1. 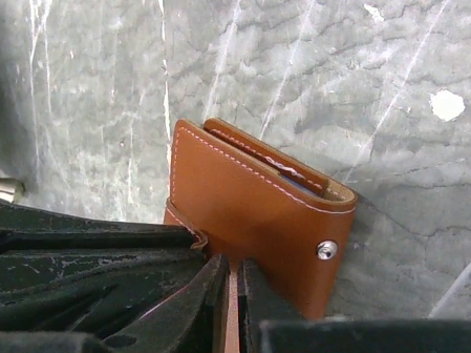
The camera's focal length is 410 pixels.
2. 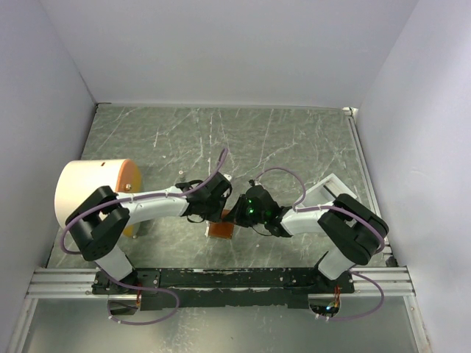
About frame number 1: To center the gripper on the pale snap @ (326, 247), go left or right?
Right
